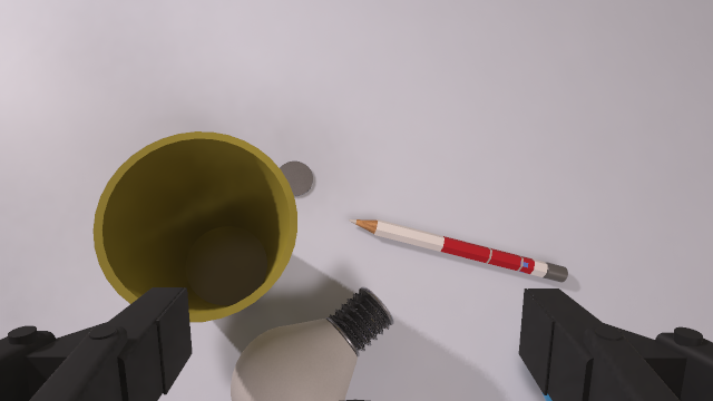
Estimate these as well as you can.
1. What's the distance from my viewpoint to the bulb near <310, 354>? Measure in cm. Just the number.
21.9
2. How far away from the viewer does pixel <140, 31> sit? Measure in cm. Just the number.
30.7
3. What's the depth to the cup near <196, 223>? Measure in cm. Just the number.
25.6
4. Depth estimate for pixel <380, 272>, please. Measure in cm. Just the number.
28.6
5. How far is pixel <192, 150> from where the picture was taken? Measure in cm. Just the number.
19.3
